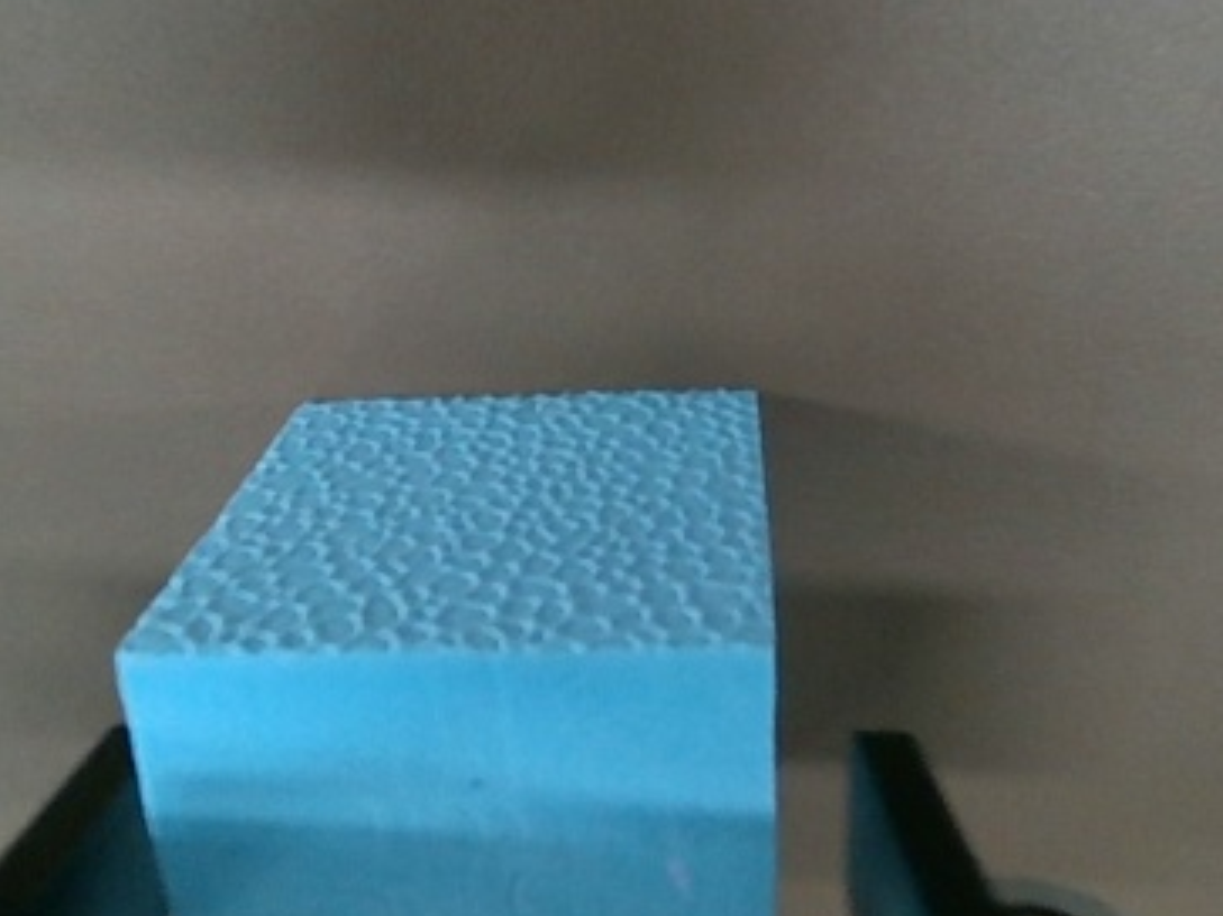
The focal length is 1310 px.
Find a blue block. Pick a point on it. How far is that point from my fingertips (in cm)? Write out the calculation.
Where the fingertips would meet: pixel (514, 770), depth ≈ 16.4 cm
Blue block: pixel (446, 692), depth ≈ 11.9 cm
Forward = object depth − fingertip depth = 11.9 − 16.4 = -4.5 cm
Right of the fingertips ≈ -0.3 cm
Down from the fingertips ≈ -2.4 cm
Distance = √(forward² + right² + down²) = √((-4.5)² + (-0.3)² + (-2.4)²) = 5.1 cm
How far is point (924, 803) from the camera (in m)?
0.133
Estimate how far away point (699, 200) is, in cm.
16.3
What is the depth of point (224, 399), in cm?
17.6
